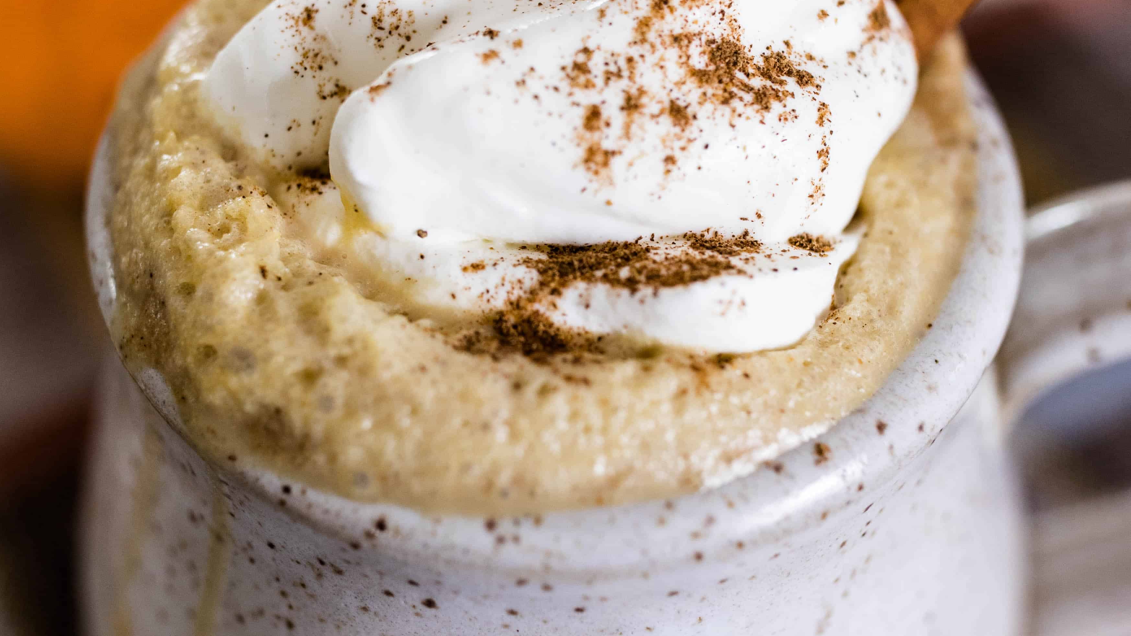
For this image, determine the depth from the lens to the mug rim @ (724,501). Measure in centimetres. 23
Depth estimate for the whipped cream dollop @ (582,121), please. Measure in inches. 9
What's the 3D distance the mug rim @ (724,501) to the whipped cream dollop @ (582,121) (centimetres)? 4
